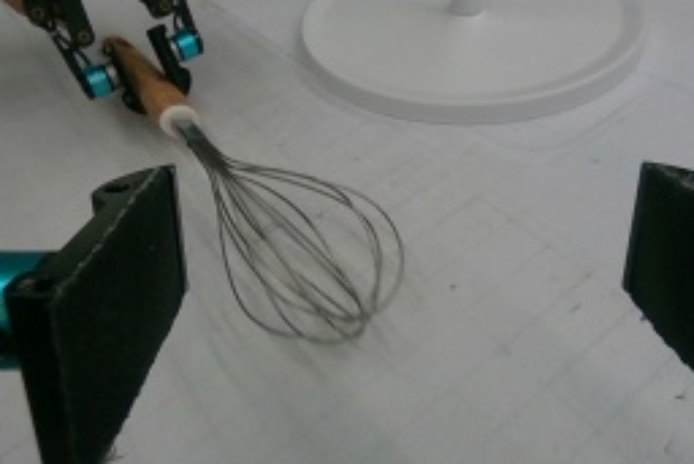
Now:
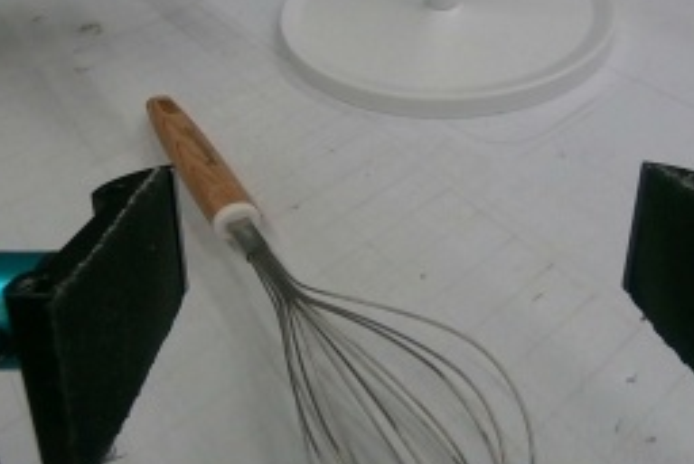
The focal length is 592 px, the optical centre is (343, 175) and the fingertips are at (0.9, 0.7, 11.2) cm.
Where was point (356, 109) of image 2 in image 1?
[380, 117]
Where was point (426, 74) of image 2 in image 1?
[452, 80]
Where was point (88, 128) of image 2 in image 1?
[107, 138]
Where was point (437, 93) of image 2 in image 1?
[464, 99]
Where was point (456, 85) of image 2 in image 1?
[483, 90]
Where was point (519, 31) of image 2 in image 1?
[546, 36]
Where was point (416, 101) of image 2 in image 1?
[441, 107]
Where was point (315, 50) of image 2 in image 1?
[337, 57]
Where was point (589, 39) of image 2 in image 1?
[620, 43]
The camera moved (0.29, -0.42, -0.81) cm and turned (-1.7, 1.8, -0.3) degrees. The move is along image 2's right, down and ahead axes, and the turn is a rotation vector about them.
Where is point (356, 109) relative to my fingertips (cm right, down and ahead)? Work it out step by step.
Same point in image 1: (380, 117)
Lens distortion: small
Corrected for the turn = (380, 117) rotated by (1.7, -1.8, 0.3) degrees = (362, 99)
Shift in y = 99 - 109 = -10 px
Pixels from centre = 99 - 175 = -76 px
Depth = (focal length * move down - pixels from centre * move ahead) / shift = (592 * (-0.42) - (-76) * (-0.81)) / (-10) = (-248.64 - 61.56) / (-10) = -310.2 / (-10) = 31.0 cm
Right of the camera = (x - centre x) * depth / focal length = (356 - 343) * 31.0 / 592 = 0.7 cm
Down from the camera = (y - centre y) * depth / focal length = (109 - 175) * 31.0 / 592 = -3.5 cm
Offset = (right, down, depth) - fingertips = (0.7, -3.5, 31.0) - (0.9, 0.7, 11.2) = (-0.2, -4.2, 19.8) cm
Would the fingertips close on that exact spot? no
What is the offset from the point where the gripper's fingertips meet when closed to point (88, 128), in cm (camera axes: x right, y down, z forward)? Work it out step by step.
Same point in image 1: (107, 138)
Lens distortion: small, but the parallax is too slight for a reliable depth
Depth ≈ 32.9 cm
Right of the camera = (x - centre x) * depth / focal length = (88 - 343) * 32.9 / 592 = -14.2 cm
Down from the camera = (y - centre y) * depth / focal length = (128 - 175) * 32.9 / 592 = -2.6 cm
Offset = (right, down, depth) - fingertips = (-14.2, -2.6, 32.9) - (0.9, 0.7, 11.2) = (-15.1, -3.3, 21.7) cm
Would the fingertips close on that exact spot? no
